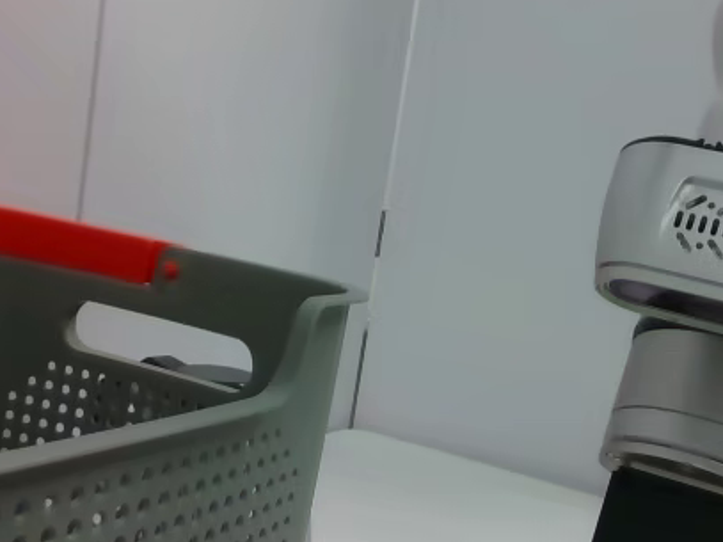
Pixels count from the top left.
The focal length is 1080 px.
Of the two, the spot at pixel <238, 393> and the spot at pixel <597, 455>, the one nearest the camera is the spot at pixel <238, 393>.
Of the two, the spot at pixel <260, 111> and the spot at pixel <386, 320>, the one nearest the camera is the spot at pixel <260, 111>.
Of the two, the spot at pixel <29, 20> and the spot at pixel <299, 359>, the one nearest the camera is the spot at pixel <299, 359>.
